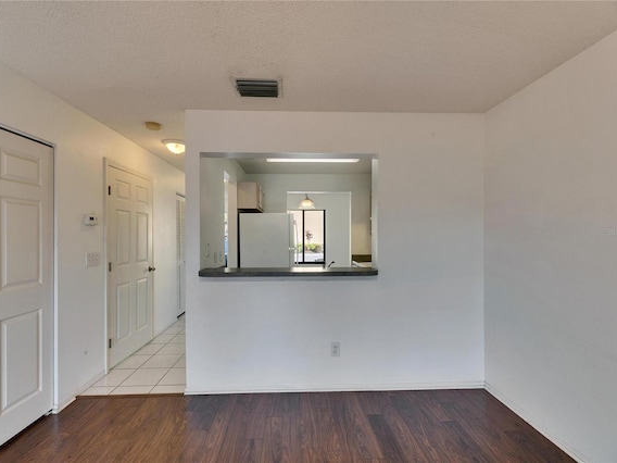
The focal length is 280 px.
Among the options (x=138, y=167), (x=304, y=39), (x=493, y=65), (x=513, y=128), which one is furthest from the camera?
(x=138, y=167)

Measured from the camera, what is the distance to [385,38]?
1444mm

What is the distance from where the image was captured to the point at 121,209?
9.02ft

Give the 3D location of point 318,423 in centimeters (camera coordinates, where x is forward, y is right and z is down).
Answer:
(191, 7, 130)

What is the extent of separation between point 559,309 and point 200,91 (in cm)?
270

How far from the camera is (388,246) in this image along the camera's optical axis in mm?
2347

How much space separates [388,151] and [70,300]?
2799mm

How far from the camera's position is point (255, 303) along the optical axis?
2267 mm

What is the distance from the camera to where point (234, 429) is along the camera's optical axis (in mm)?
1832

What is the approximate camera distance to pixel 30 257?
1807mm

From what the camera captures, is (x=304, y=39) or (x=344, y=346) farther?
(x=344, y=346)

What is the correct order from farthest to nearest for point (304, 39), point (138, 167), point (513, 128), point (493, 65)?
point (138, 167) → point (513, 128) → point (493, 65) → point (304, 39)

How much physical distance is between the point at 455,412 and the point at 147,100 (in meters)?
3.20

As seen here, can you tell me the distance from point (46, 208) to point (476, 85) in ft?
10.2

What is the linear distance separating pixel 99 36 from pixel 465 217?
271 centimetres

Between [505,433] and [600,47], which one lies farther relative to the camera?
[505,433]

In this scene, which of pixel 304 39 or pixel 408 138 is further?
pixel 408 138

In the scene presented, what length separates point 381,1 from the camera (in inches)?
48.1

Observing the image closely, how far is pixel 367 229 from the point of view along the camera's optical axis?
5.37 m

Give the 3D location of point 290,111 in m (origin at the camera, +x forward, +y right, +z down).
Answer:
(2.27, -0.15, -0.97)

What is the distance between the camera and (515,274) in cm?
208

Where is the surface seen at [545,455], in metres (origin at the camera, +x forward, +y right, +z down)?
(1.68, 1.37, 1.30)

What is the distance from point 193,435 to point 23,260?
1587 mm
